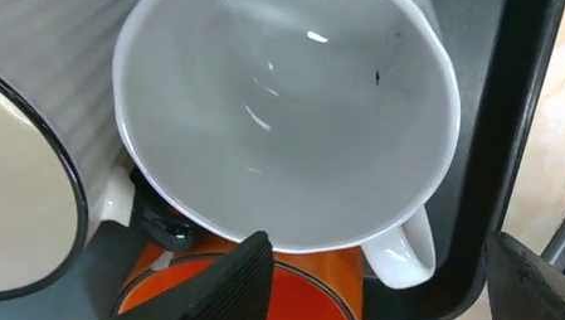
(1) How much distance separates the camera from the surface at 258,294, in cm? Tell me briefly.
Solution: The z-distance from the camera to the surface at 258,294 is 13.3cm.
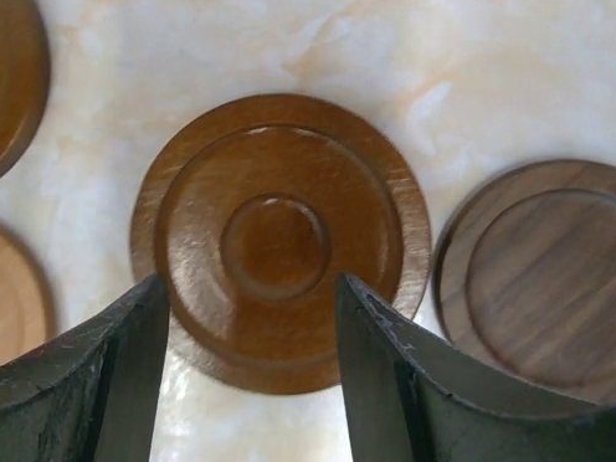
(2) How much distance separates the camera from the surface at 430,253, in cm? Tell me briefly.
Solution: The z-distance from the camera to the surface at 430,253 is 19.6cm.
